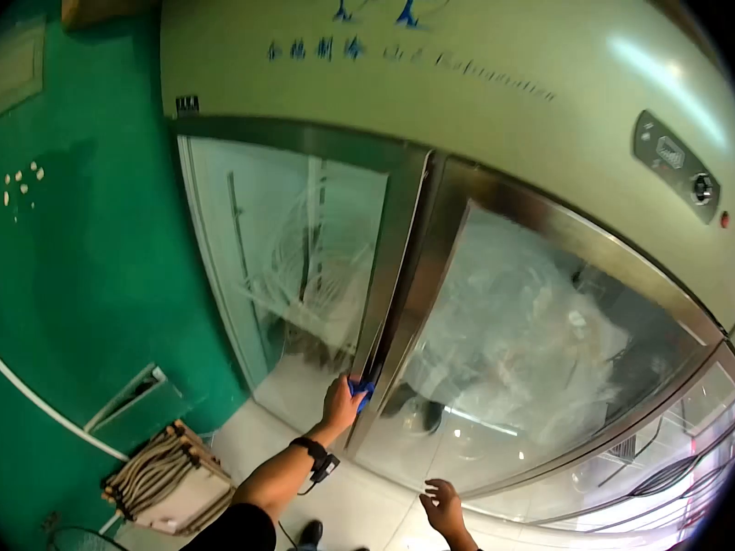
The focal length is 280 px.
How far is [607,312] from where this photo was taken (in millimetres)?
1854

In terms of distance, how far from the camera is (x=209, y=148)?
1.828 ft

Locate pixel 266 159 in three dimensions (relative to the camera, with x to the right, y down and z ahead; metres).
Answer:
(-0.278, -0.330, 0.711)

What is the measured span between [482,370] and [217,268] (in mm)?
754

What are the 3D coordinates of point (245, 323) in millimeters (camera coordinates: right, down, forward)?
(-451, 178, 973)

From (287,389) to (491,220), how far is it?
1.238m

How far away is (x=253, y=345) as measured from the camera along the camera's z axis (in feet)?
3.527

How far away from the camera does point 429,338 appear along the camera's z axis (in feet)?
1.833

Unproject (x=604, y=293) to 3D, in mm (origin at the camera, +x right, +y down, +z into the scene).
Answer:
(1973, 142, 1721)

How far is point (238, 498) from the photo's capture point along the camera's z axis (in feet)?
0.971

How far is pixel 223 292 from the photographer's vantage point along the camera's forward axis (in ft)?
2.628

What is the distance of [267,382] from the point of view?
50.66 inches

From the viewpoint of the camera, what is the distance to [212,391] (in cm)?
100.7

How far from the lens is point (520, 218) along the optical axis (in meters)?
0.281
